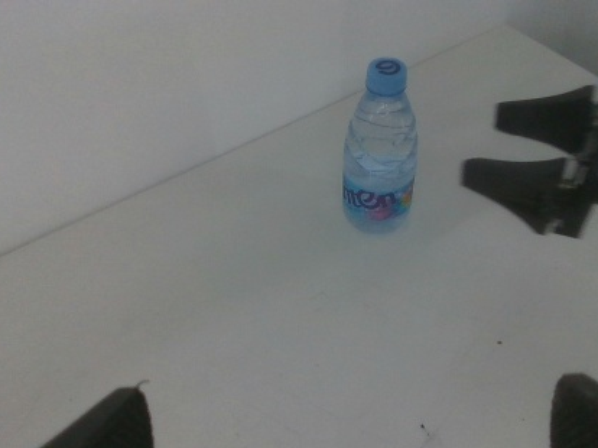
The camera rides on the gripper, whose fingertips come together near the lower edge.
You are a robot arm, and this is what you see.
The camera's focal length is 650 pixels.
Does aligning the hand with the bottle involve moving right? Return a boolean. True
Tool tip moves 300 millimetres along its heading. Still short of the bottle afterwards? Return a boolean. True
